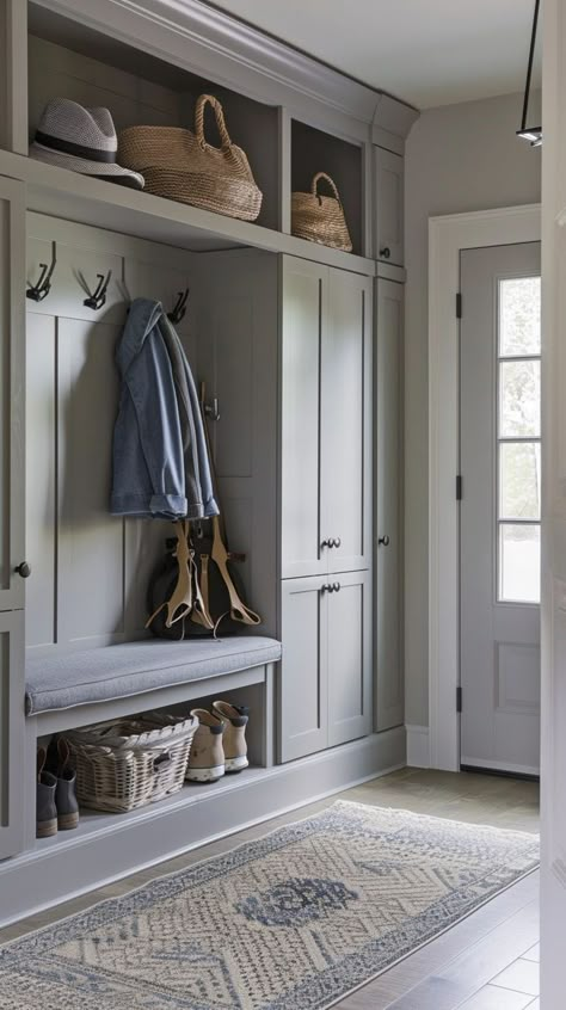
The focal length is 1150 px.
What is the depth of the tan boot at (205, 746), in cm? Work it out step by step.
Edges: (208, 710), (200, 783)
Actual size: about 25.3 cm
Size in the image = sqrt((208 - 200)^2 + (783 - 710)^2) = 73 px
Distance = focal length * actual size / size in the image = 1150 * 25.3 / 73 = 398.6 cm
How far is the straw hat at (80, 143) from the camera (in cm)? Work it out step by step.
Edges: (31, 148), (144, 179)
Actual size: about 34.4 cm
Size in the image = sqrt((144 - 31)^2 + (179 - 148)^2) = 117 px
Distance = focal length * actual size / size in the image = 1150 * 34.4 / 117 = 338.1 cm
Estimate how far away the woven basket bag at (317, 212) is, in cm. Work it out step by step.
Edges: (320, 171), (340, 251)
Actual size: about 31.6 cm
Size in the image = sqrt((340 - 320)^2 + (251 - 171)^2) = 82 px
Distance = focal length * actual size / size in the image = 1150 * 31.6 / 82 = 443.2 cm
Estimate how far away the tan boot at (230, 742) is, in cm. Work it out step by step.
Edges: (222, 700), (237, 773)
Actual size: about 26.3 cm
Size in the image = sqrt((237 - 222)^2 + (773 - 700)^2) = 75 px
Distance = focal length * actual size / size in the image = 1150 * 26.3 / 75 = 403.3 cm
